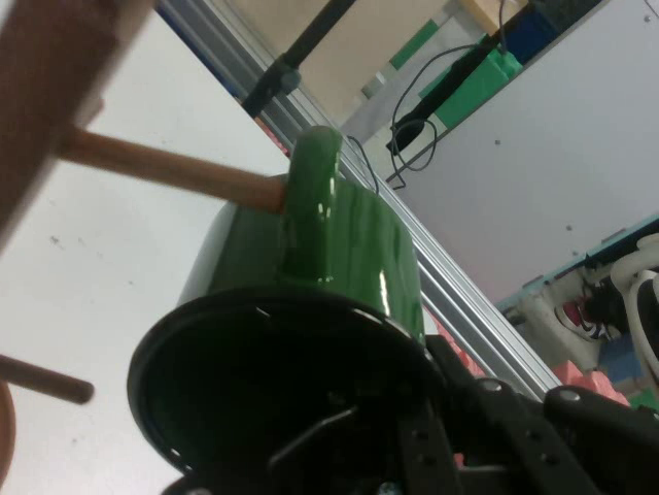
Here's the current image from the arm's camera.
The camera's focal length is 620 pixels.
Input: Depth to the peg at pixel (170,168), please. Use centimeters. Return JSON.
Output: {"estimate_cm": 15.9}
Input: Report the depth value at pixel (611,217). Use centimeters. Return JSON.
Output: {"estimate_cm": 101.6}
Input: Depth-wise, how much farther is pixel (130,193) than pixel (78,430)? Use centimeters. Return JSON.
Output: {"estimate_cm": 13.0}
